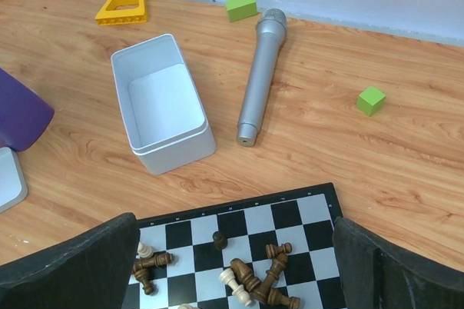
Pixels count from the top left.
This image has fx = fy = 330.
> Report the distance the pale pawn at pixel [227, 277] lies ahead of the fingertips along the gripper's heading. Give it in centimetres. Number only.
6.3
> Horizontal alignment with the pale pawn at pixel [227, 277] requires moving which way, left or right?
left
> Tell me which way, left or right, the TCP should go for the board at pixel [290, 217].
right
